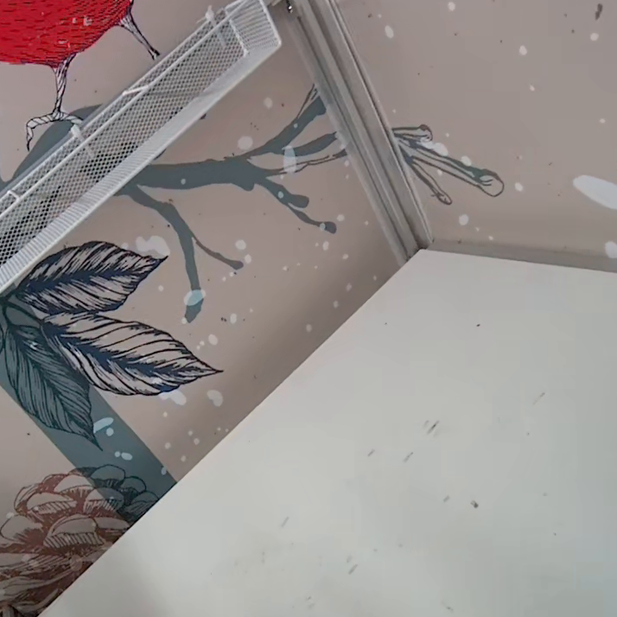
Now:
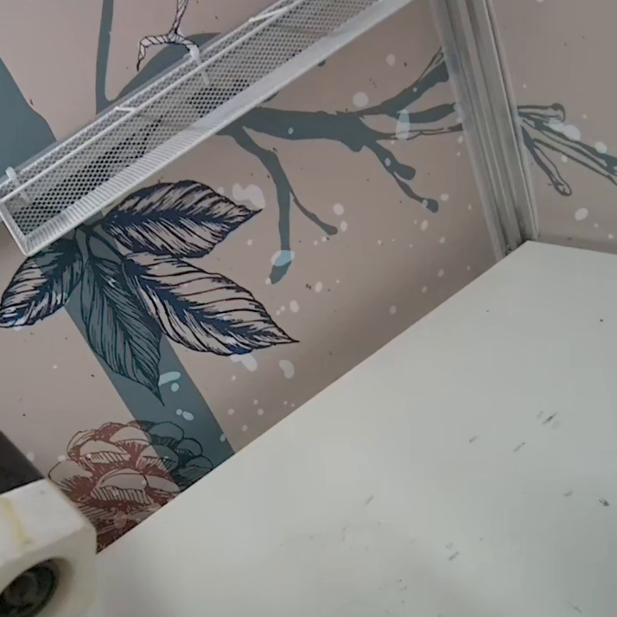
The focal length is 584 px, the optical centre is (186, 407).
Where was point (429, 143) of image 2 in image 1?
[316, 171]
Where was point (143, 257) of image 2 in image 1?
[61, 318]
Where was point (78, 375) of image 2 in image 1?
[14, 436]
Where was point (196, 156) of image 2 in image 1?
[95, 220]
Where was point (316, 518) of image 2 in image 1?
[240, 545]
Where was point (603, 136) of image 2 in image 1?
[466, 152]
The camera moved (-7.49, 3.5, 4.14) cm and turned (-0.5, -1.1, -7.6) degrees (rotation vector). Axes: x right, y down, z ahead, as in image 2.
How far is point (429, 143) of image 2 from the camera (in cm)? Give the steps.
Same point in image 1: (316, 171)
Lens distortion: small, but non-square pixels can throw off triangulation
Depth by eye ~ 71.3 cm
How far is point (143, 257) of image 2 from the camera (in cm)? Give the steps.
Same point in image 1: (61, 318)
Lens distortion: small, but non-square pixels can throw off triangulation
Depth by eye ~ 66.4 cm
